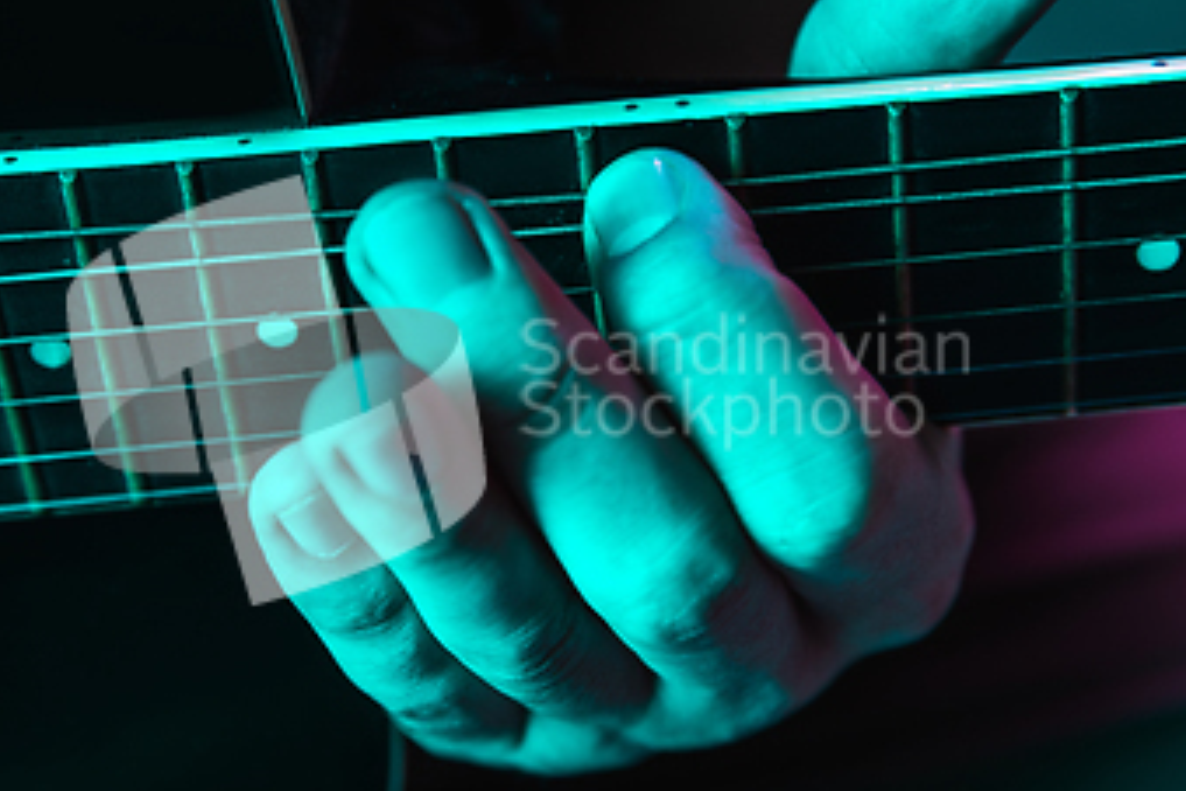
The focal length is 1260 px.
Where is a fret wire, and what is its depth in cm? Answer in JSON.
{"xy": [96, 320], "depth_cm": 21.1}
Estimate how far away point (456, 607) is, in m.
0.20
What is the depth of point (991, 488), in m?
0.30
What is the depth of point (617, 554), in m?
0.20
